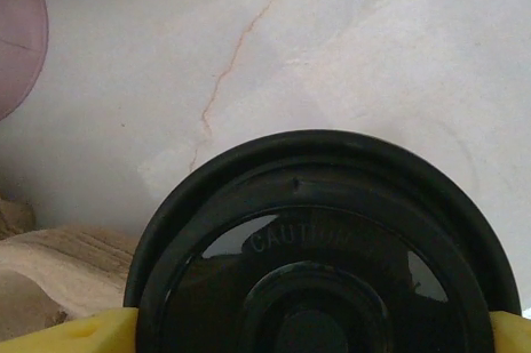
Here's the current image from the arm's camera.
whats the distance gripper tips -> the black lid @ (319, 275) Distance is 19 mm.
